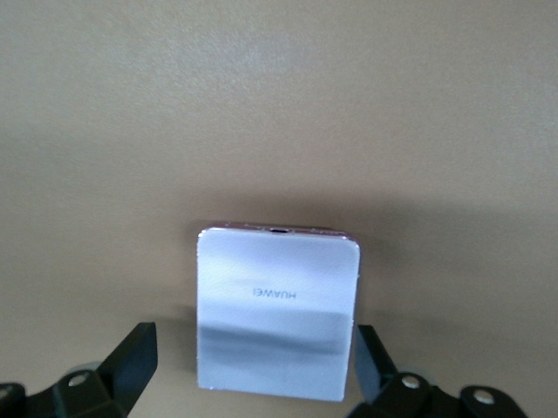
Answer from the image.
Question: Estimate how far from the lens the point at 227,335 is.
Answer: about 0.155 m

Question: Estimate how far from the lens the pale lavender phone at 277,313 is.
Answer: about 0.151 m

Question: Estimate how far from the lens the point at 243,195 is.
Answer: about 0.164 m

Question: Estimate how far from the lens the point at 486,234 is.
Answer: about 0.165 m

